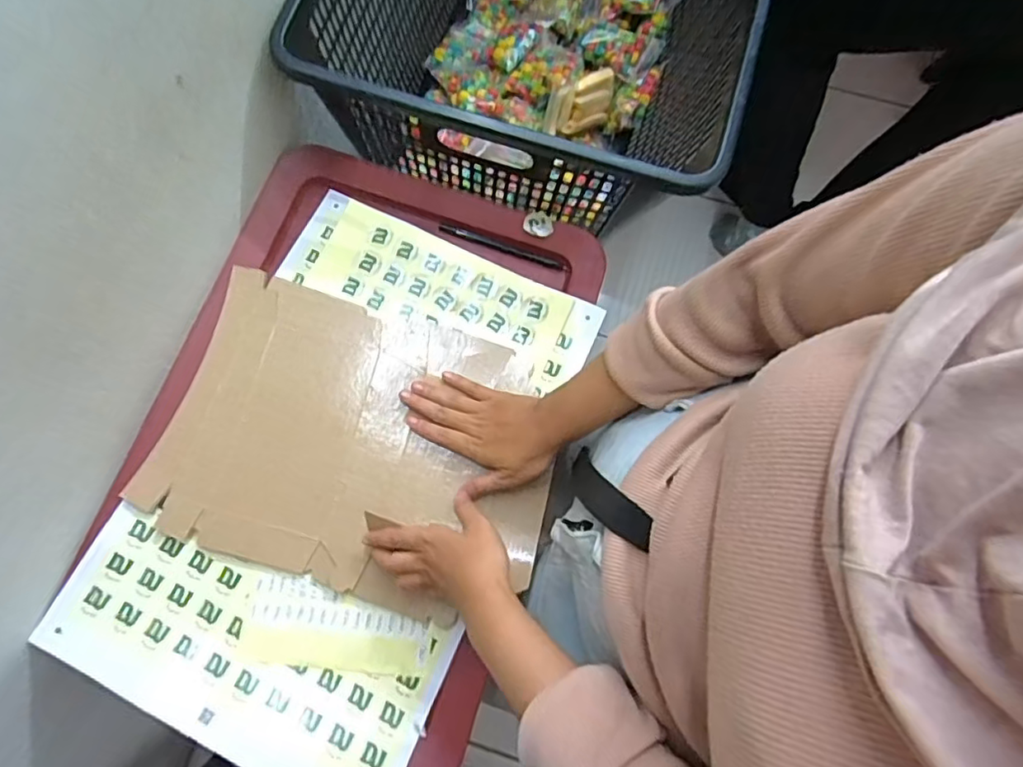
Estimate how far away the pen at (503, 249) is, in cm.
63.9
